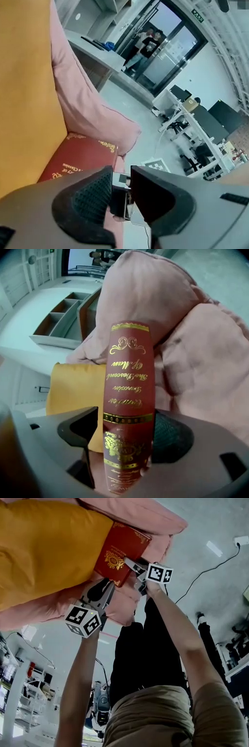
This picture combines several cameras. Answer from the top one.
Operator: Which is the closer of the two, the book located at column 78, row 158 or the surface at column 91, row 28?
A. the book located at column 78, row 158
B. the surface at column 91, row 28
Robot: A
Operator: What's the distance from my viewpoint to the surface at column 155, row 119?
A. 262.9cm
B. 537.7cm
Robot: A
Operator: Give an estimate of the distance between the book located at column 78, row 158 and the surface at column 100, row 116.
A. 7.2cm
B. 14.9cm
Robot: B
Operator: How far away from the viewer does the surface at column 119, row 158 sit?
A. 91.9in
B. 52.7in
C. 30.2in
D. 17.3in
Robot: D
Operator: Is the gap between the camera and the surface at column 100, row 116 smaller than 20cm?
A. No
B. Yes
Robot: A
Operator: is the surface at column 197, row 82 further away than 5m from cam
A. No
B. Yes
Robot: A
